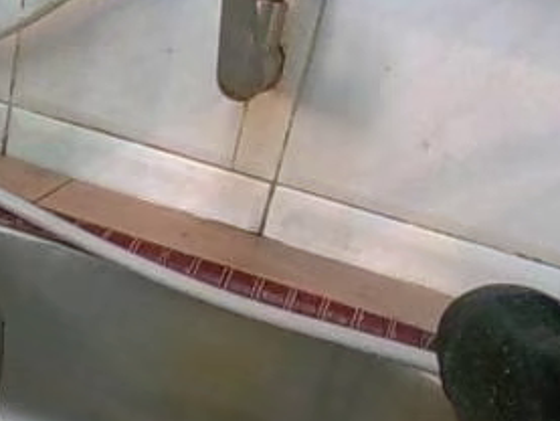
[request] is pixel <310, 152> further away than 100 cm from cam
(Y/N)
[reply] N.
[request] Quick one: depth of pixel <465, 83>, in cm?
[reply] About 49.2 cm.
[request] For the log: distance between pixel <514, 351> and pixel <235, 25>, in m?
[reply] About 0.363 m.
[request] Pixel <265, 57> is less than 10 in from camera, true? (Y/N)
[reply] N.
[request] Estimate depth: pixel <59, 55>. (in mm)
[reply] About 527 mm.
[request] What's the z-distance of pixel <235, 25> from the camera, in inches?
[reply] About 16.9 in.
